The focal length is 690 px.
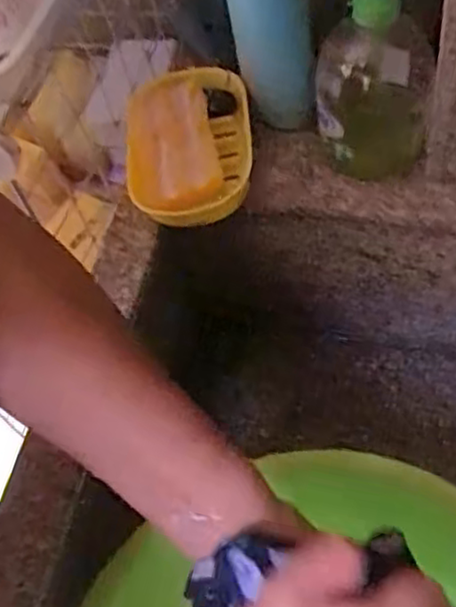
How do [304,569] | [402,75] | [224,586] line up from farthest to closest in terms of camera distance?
[402,75], [224,586], [304,569]

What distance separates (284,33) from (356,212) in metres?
0.146

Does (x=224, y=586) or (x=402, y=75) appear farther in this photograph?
(x=402, y=75)

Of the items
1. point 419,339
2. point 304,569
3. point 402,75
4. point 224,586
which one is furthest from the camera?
point 419,339

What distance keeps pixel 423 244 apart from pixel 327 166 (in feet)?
0.337

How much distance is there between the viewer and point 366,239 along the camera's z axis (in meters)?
0.572

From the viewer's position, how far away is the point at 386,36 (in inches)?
19.45

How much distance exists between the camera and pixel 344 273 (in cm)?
62.5

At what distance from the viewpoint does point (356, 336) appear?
0.698 meters

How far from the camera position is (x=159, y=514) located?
0.374 m

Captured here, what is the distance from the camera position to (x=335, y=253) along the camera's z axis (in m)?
0.602

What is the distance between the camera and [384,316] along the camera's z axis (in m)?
0.664

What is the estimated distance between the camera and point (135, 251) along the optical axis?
1.773 feet

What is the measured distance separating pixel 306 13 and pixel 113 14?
25.2cm

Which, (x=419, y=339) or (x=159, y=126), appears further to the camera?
(x=419, y=339)

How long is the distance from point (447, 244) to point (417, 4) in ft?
0.598

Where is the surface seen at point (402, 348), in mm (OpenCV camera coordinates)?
(180, 46, 696)

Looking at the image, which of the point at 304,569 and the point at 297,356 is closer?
the point at 304,569

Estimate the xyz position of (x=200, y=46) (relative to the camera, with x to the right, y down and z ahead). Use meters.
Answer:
(-0.023, -0.240, 0.680)

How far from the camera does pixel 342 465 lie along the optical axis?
514 mm

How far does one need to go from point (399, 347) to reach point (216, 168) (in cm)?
28.9

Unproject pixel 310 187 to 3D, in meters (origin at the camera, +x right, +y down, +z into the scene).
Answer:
(0.066, -0.089, 0.544)

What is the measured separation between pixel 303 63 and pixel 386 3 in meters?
0.094
